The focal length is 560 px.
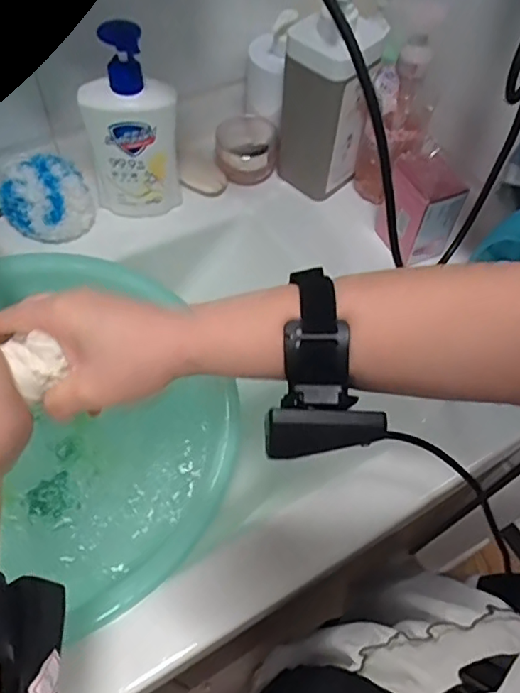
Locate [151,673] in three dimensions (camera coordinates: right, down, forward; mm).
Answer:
(-76, 229, 390)

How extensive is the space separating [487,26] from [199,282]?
1.203 feet

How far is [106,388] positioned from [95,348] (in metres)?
0.024

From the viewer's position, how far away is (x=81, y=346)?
32.4 centimetres

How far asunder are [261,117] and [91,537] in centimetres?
48.0

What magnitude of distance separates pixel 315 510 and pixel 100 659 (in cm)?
19.5

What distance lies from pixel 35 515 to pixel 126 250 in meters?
0.342

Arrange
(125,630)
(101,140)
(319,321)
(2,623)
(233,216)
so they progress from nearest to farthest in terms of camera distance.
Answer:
1. (2,623)
2. (319,321)
3. (125,630)
4. (101,140)
5. (233,216)

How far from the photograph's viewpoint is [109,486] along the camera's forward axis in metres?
0.500

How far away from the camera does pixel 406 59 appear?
1.672ft

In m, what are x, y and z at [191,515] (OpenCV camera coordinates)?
(-0.056, 0.138, 0.457)

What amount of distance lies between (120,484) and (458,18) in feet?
1.743

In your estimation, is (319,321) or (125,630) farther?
(125,630)

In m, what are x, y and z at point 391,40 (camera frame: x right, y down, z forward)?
(0.131, -0.306, 0.555)

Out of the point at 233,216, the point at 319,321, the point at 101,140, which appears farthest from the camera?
the point at 233,216

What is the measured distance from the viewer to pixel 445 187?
20.77 inches

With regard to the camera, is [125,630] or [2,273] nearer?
[125,630]

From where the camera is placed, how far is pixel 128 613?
40.2 cm

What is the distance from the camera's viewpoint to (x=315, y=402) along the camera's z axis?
1.064 ft

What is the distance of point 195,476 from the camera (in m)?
0.494

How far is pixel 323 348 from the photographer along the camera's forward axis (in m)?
0.308

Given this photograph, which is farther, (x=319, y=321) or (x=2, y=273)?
(x=2, y=273)

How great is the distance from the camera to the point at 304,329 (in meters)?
0.307
